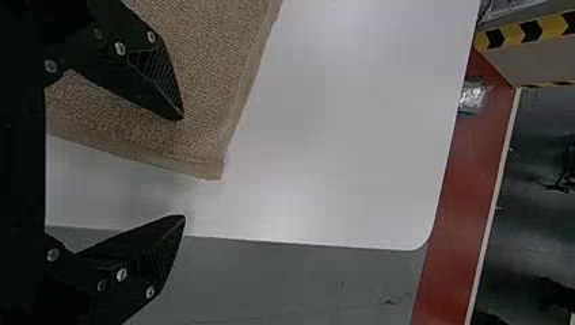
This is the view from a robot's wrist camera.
Tell me if point column 232, row 302 is farther away than point column 393, row 201. Yes or no?
Yes

depth from camera for point column 58, row 138
(in centimetres)
15.8 cm

Compute the depth of point column 205, row 102 in camera coordinates. (in centimetres)
19.6 cm

how far apart point column 536, row 65 and point column 232, row 302
(in centimetres)
246.2 cm

What's the depth of point column 525, row 224 in this frame? (in centimetres)
295.2 cm

Point column 536, row 65 or point column 518, row 301, which one's closer?
Point column 536, row 65

What is the Euclidean distance between point column 393, row 201 and point column 518, row 301? (in centimetres)
380.4 cm

